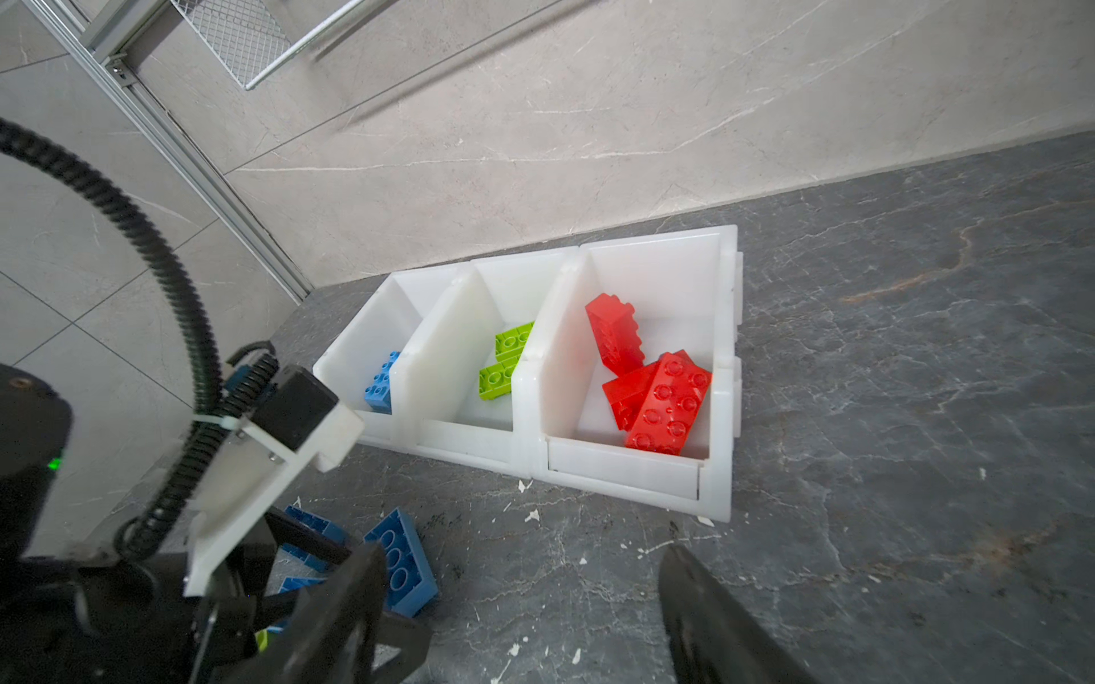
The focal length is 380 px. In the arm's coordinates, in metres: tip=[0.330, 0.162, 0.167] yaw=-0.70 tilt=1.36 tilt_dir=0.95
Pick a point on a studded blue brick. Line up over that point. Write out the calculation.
Studded blue brick: pixel (412, 585)
Spot straight below the gripper: below the image
Error right in the image ≈ -0.131 m
Error up in the image ≈ 0.059 m
Image right, in the arm's axes = (cos(yaw), sin(yaw)) = (cos(-0.70), sin(-0.70)) = (0.765, -0.644)
Image up, in the arm's axes = (-sin(yaw), cos(yaw)) = (0.644, 0.765)
Move = error right * image right + error up * image up = -0.131 * (0.765, -0.644) + 0.059 * (0.644, 0.765) = (-0.062, 0.129) m
New position = tip + move = (0.330, 0.162) + (-0.062, 0.129) = (0.268, 0.291) m
Length of the move = sqrt((-0.062)^2 + 0.129^2) = 0.143 m
Lined up before the move (within 0.02 m)? 0.143 >= 0.02, so no
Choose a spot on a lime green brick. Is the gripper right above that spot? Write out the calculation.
Lime green brick: pixel (511, 340)
Spot straight below the gripper: below the image
Error right in the image ≈ -0.060 m
Error up in the image ≈ 0.258 m
Image right, in the arm's axes = (cos(yaw), sin(yaw)) = (cos(-0.70), sin(-0.70)) = (0.765, -0.644)
Image up, in the arm's axes = (-sin(yaw), cos(yaw)) = (0.644, 0.765)
Move = error right * image right + error up * image up = -0.060 * (0.765, -0.644) + 0.258 * (0.644, 0.765) = (0.120, 0.236) m
New position = tip + move = (0.330, 0.162) + (0.120, 0.236) = (0.450, 0.398) m
Length of the move = sqrt(0.120^2 + 0.236^2) = 0.265 m
Lined up (within 0.02 m)? 0.265 >= 0.02, so no
